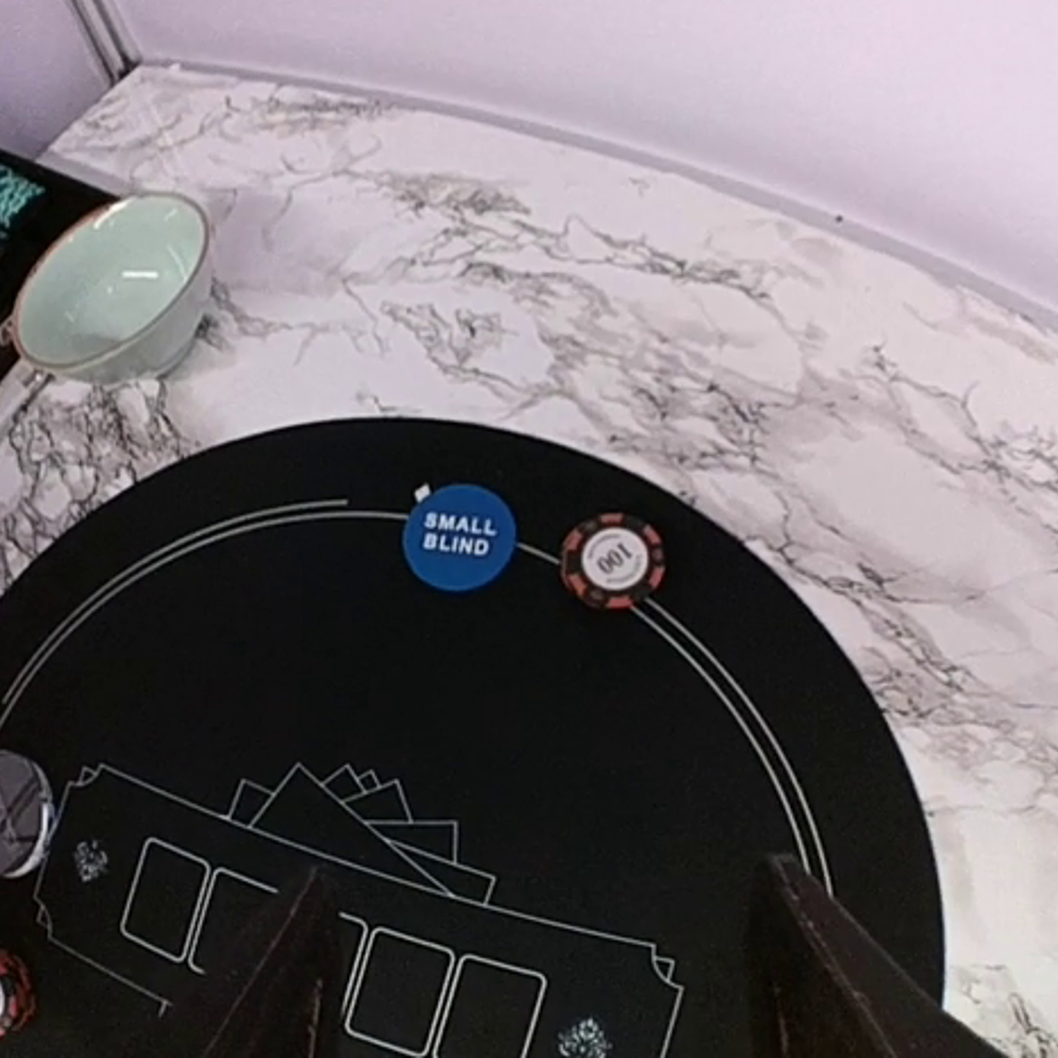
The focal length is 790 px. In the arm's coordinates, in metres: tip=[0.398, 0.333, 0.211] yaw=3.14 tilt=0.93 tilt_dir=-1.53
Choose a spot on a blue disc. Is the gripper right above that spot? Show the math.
Blue disc: pixel (462, 525)
Where the gripper would land: (576, 887)
Error right in the image ≈ -0.044 m
Error up in the image ≈ 0.150 m
Image right, in the arm's axes = (cos(yaw), sin(yaw)) = (cos(3.14), sin(3.14)) = (-1.000, 0.002)
Image up, in the arm's axes = (-sin(yaw), cos(yaw)) = (-0.002, -1.000)
Move = error right · image right + error up · image up = -0.044 · (-1.000, 0.002) + 0.150 · (-0.002, -1.000) = (0.044, -0.150) m
New position = tip + move = (0.398, 0.333) + (0.044, -0.150) = (0.442, 0.183) m
Distance to move = √(0.044² + (-0.150)²) = 0.156 m
Lined up (within 0.02 m)? 0.156 ≥ 0.02, so no
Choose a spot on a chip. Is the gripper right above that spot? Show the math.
Chip: pixel (614, 564)
Where the gripper would land: (576, 887)
Error right in the image ≈ 0.020 m
Error up in the image ≈ 0.125 m
Image right, in the arm's axes = (cos(yaw), sin(yaw)) = (cos(3.14), sin(3.14)) = (-1.000, 0.002)
Image up, in the arm's axes = (-sin(yaw), cos(yaw)) = (-0.002, -1.000)
Move = error right · image right + error up · image up = 0.020 · (-1.000, 0.002) + 0.125 · (-0.002, -1.000) = (-0.020, -0.125) m
New position = tip + move = (0.398, 0.333) + (-0.020, -0.125) = (0.378, 0.208) m
Distance to move = √((-0.020)² + (-0.125)²) = 0.127 m
Lined up (within 0.02 m)? 0.127 ≥ 0.02, so no
